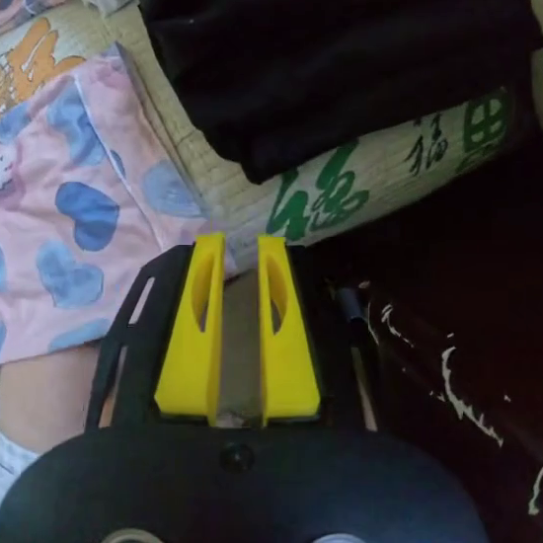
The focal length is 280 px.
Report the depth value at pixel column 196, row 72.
3.8 inches

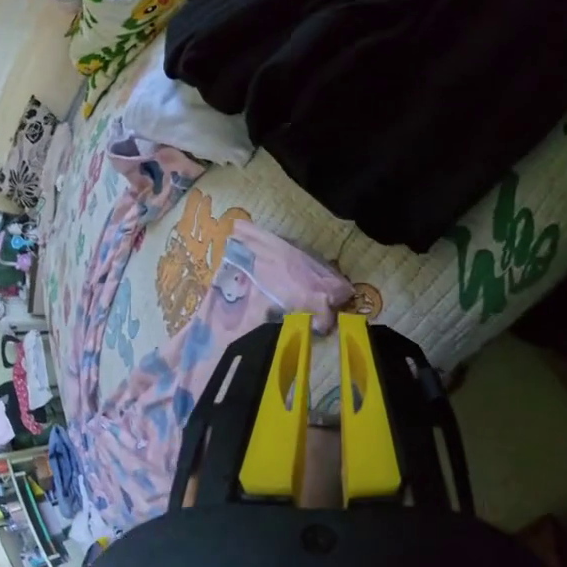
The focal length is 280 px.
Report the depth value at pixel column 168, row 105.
8.4 inches

